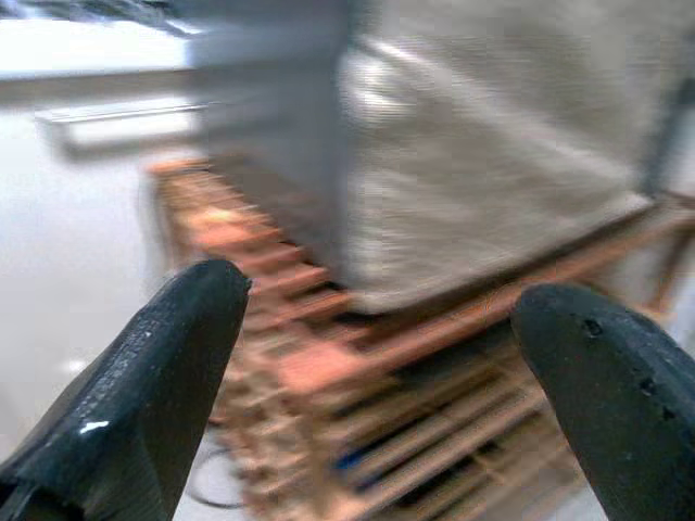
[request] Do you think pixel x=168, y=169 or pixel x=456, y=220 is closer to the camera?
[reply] Of pixel x=168, y=169 and pixel x=456, y=220, nearest the camera position is pixel x=456, y=220.
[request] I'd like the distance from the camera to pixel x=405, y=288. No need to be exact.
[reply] In this image, the depth of pixel x=405, y=288 is roughly 32 centimetres.
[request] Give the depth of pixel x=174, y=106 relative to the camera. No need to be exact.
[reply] Seen from the camera, pixel x=174, y=106 lies at a depth of 62 centimetres.
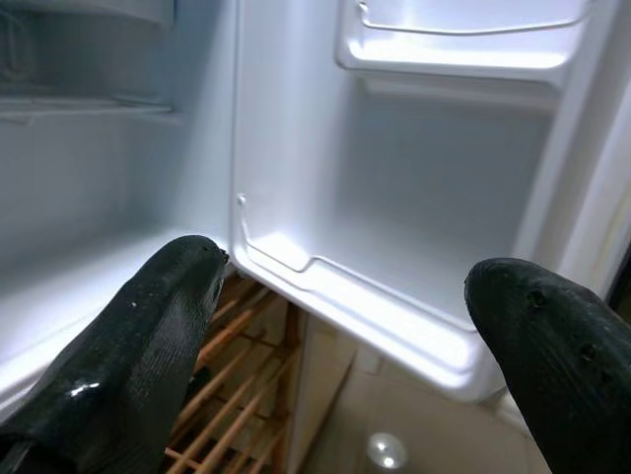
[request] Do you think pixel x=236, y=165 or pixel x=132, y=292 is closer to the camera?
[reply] Of pixel x=236, y=165 and pixel x=132, y=292, nearest the camera position is pixel x=132, y=292.
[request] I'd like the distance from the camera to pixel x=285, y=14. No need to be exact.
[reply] In this image, the depth of pixel x=285, y=14 is roughly 39 centimetres.
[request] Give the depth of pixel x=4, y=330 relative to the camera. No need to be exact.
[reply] Seen from the camera, pixel x=4, y=330 lies at a depth of 37 centimetres.
